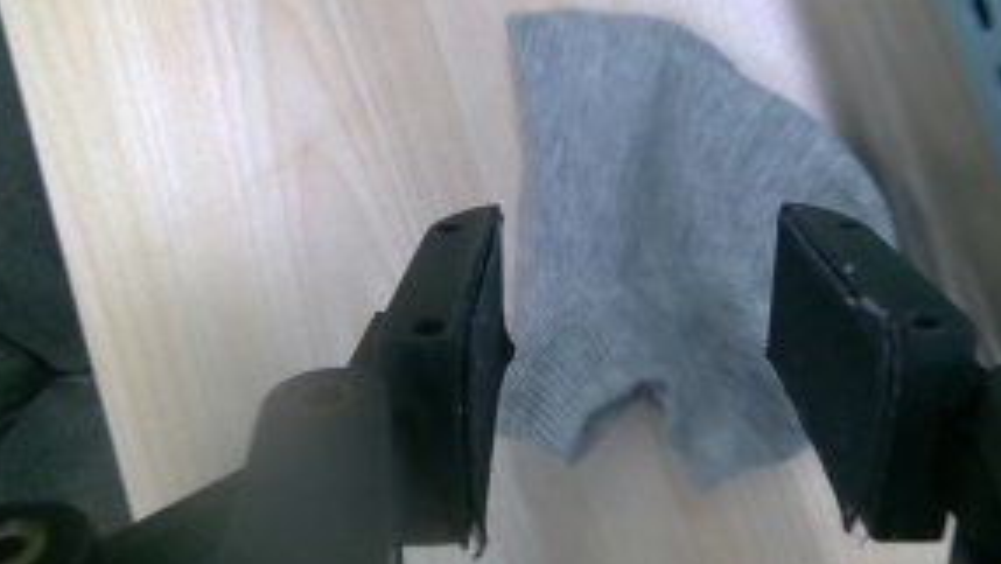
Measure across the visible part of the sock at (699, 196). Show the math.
Real span: about 8.8 cm
Endpoints: (692, 474), (704, 43)
Apparent span = sqrt((704 - 692)^2 + (474 - 43)^2) = 431 px
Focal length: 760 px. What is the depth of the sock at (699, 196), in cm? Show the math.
Distance = focal length * real span / apparent span = 760 * 8.8 / 431 = 15.5 cm
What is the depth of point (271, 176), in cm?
18.2
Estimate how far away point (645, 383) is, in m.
0.16
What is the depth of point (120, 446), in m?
0.18
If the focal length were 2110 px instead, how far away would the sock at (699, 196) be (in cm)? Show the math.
Distance = focal length * real span / apparent span = 2110 * 8.8 / 431 = 43.1 cm
